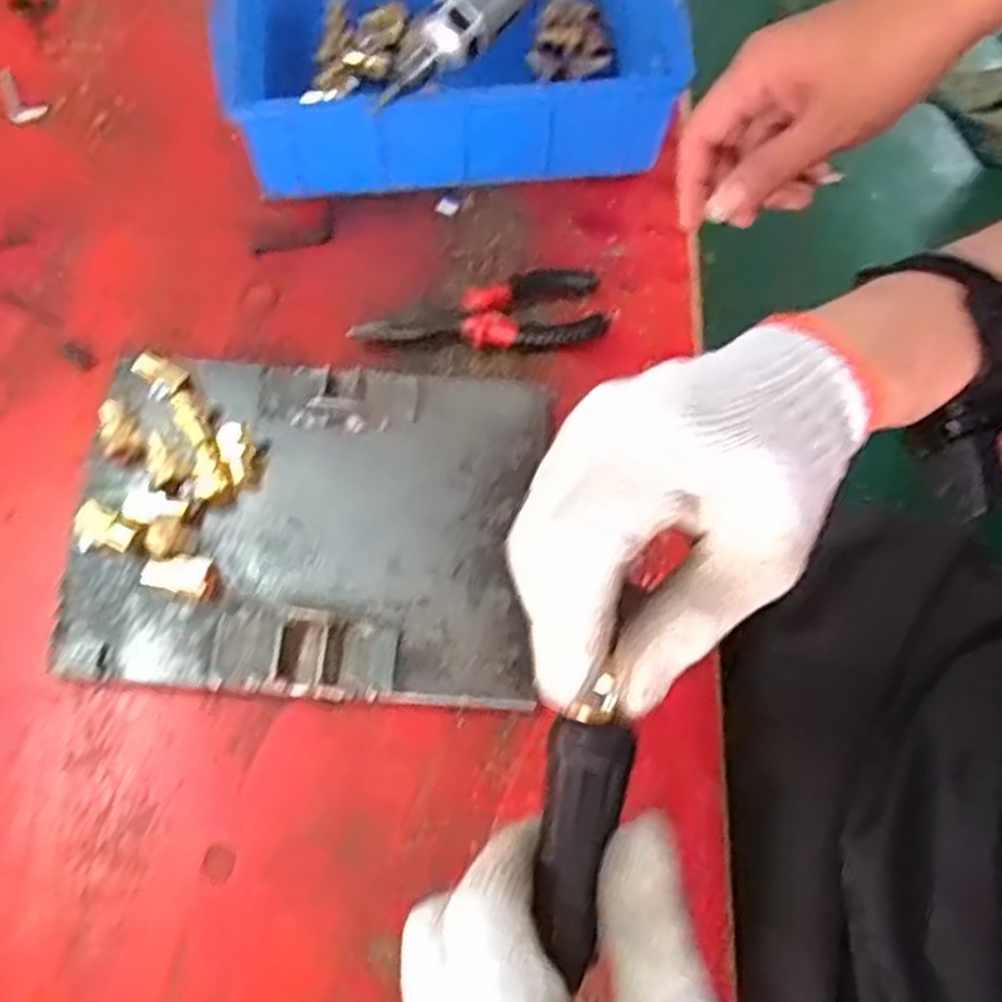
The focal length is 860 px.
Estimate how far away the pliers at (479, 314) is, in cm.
54.3
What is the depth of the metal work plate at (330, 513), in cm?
47.9
